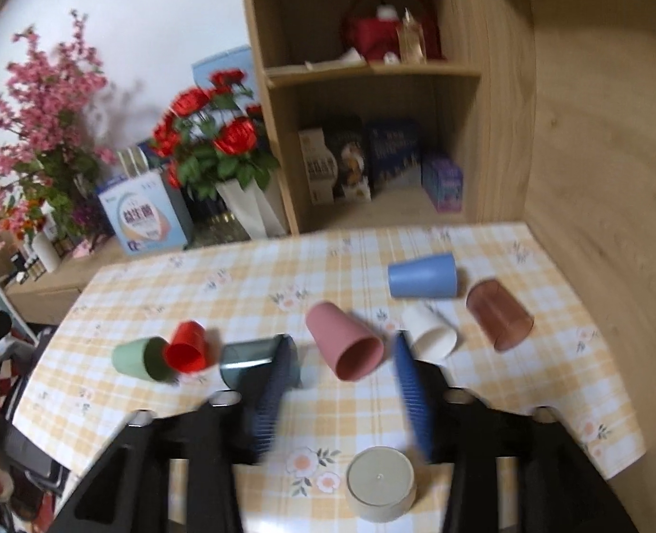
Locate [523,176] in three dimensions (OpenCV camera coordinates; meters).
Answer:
(0.434, -0.204, 0.527)

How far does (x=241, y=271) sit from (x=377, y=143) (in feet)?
1.697

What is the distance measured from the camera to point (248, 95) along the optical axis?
1.838 feet

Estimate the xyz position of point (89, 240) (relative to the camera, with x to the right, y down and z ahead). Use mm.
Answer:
(-1073, -124, 990)

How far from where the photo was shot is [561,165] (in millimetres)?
397

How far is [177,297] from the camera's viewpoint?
1.857ft

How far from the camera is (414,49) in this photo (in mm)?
479

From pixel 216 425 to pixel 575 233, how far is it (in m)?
0.582

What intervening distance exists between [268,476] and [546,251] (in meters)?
0.642

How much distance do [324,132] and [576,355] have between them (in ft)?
2.427

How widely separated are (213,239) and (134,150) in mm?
414

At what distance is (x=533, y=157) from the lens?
0.492 m

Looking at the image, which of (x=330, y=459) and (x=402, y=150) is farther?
(x=402, y=150)

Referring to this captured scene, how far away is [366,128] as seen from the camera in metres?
0.758

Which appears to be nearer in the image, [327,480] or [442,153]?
[327,480]

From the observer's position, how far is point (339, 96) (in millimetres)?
768

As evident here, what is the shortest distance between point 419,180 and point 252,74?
1.958 ft

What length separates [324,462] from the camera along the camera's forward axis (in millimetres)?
279

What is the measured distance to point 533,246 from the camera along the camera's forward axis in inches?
20.40

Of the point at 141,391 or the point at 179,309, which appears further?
the point at 179,309

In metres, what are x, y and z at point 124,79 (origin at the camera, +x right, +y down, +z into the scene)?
(-0.763, -0.693, 0.722)

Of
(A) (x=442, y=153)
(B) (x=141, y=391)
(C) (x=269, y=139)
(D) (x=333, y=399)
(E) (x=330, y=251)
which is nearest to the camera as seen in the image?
(D) (x=333, y=399)

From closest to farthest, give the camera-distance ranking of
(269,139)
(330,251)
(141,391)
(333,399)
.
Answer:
(333,399), (141,391), (269,139), (330,251)
